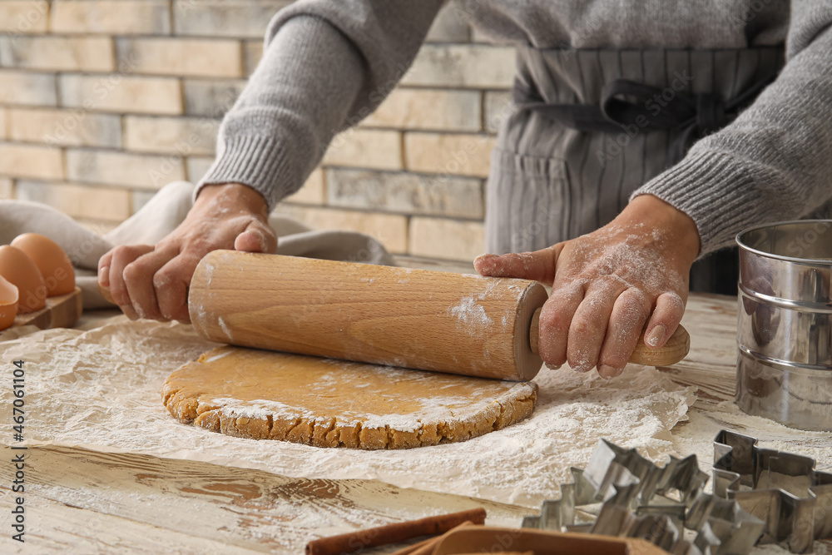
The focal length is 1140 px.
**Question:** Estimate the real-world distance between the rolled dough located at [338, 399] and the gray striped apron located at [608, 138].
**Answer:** 38.7 cm

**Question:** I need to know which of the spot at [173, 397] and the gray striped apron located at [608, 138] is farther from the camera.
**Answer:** The gray striped apron located at [608, 138]

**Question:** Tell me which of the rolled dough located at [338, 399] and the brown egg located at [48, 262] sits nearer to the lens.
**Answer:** The rolled dough

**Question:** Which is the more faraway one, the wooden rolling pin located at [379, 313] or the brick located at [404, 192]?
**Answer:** The brick

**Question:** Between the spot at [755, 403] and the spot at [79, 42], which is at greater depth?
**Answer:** The spot at [79, 42]

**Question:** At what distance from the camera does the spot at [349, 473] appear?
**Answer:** 67.0 cm

